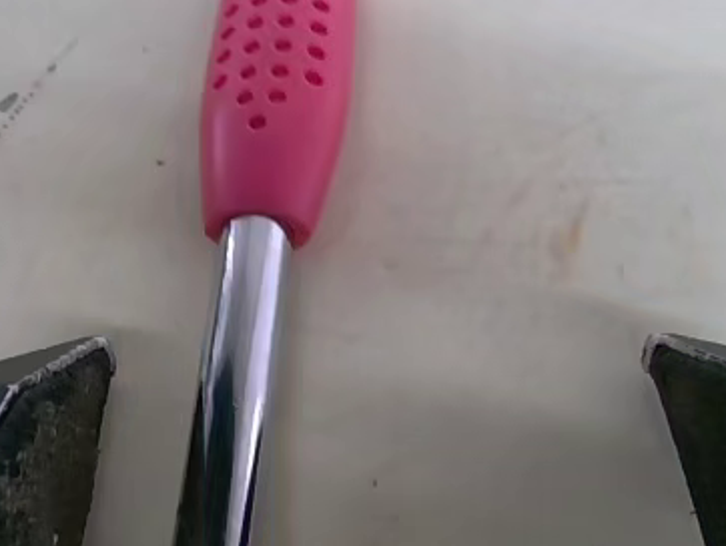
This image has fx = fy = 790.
- If you measured straight from point (249, 265) to the chrome shaft at (233, 400) with a ruler, what would you get? Answer in inches.
- 0.7 inches
- Measure how far point (59, 81) and point (380, 274) are from each other. Answer in inches.
- 2.4 inches
- Where along the depth axis is point (380, 274), counting from the camera? Answer in inches.
- 4.3 inches
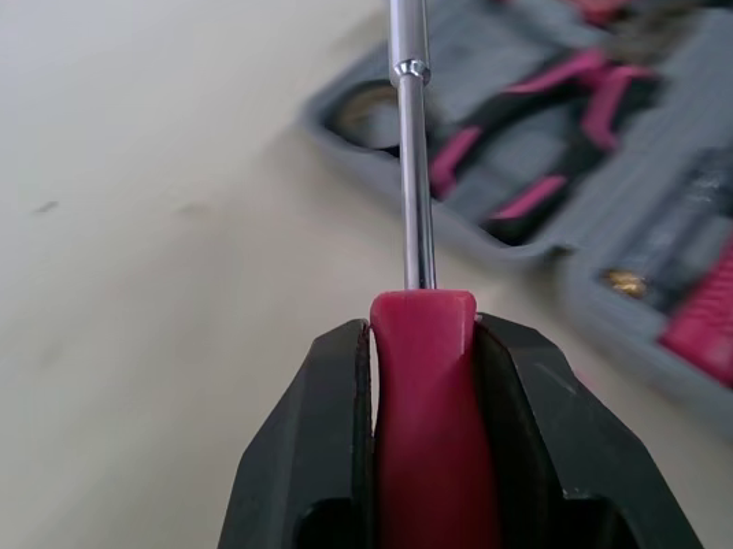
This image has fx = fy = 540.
- If you measured straight from the screwdriver at (410, 155) to point (641, 19) with a ruler, what would you get? Answer in inches.
- 7.4 inches
- Measure how far point (524, 122) and point (569, 85) are from each other. Answer in inches.
- 1.1 inches
- Where along the depth axis is the screwdriver at (410, 155), counting from the camera? Answer in inches.
- 4.3 inches
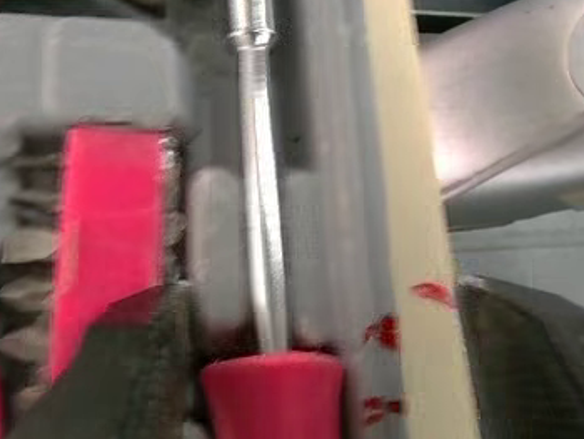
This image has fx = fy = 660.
- If you measured straight from point (120, 199) to point (80, 102) with a ruler, what would you get? Answer in inches.
- 0.7 inches
- Measure how far point (102, 389) and point (217, 187) are from each other. Answer in inches.
- 1.7 inches
- Where along the depth axis is point (407, 433), counting from the camera? Answer in inches.
- 4.0 inches
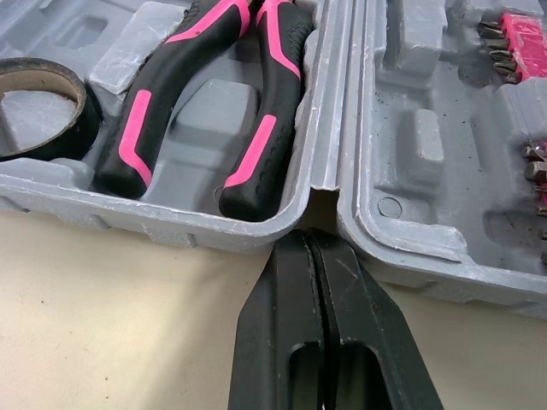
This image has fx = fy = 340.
- If you measured straight from point (160, 261) to the tape roll at (34, 106) with a ruler, what would you get? Answer in inches.
- 2.5 inches
- Measure how far point (173, 263) and point (127, 374) are from each other. Answer in inches.
- 1.2 inches
- Where along the depth axis is the tape roll at (34, 106), counting from the camera? Answer in inches.
- 4.1 inches
